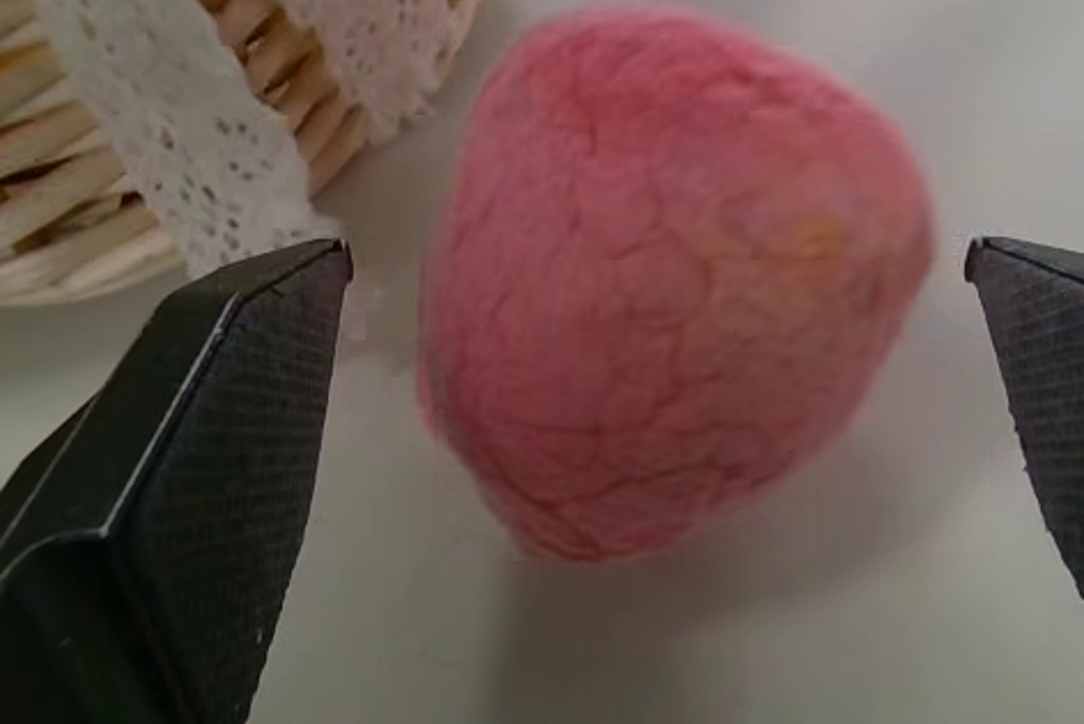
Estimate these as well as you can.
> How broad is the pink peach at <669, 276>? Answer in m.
0.049 meters
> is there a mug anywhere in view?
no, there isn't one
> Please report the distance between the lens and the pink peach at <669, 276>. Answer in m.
0.085 meters
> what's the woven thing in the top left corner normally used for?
holding or carrying things
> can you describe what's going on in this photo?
a wrinkly pink, peach-like object with a yellowish patch sits on a pale, plain surface between two black gripper jaws. part of a woven straw basket with white lacy trim shows in the top left corner. the jaws are open and don't seem to be touching the pink object.
